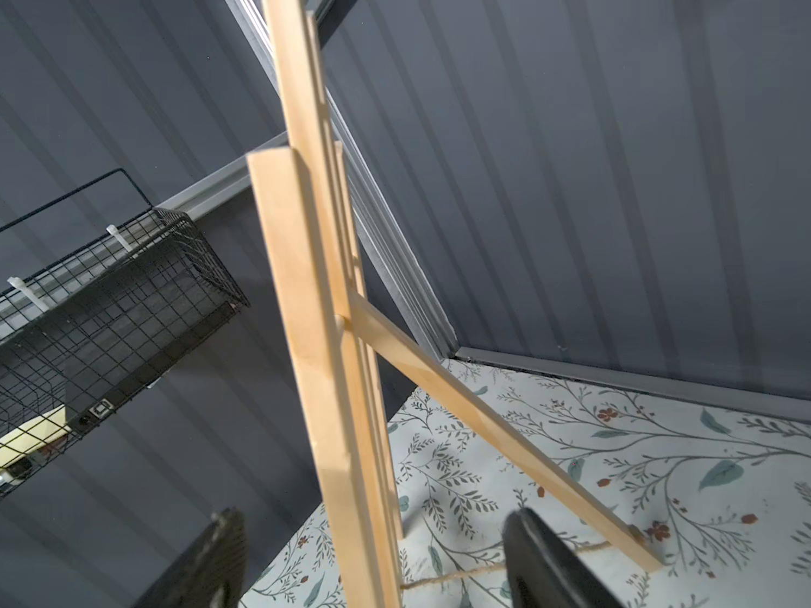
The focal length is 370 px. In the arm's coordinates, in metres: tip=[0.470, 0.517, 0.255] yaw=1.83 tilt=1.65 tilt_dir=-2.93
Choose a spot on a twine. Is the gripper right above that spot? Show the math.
Twine: at (469, 572)
Spot straight below the gripper: below the image
Offset right in the image ≈ -0.042 m
Offset up in the image ≈ 0.142 m
Image right, in the arm's axes = (cos(yaw), sin(yaw)) = (cos(1.83), sin(1.83)) = (-0.256, 0.967)
Image up, in the arm's axes = (-sin(yaw), cos(yaw)) = (-0.967, -0.256)
Move = offset right * image right + offset up * image up = -0.042 * (-0.256, 0.967) + 0.142 * (-0.967, -0.256) = (-0.127, -0.077) m
Goal = tip + move = (0.470, 0.517) + (-0.127, -0.077) = (0.343, 0.440) m
Distance to move = sqrt((-0.127)^2 + (-0.077)^2) = 0.149 m
Lined up (within 0.02 m)? 0.149 >= 0.02, so no
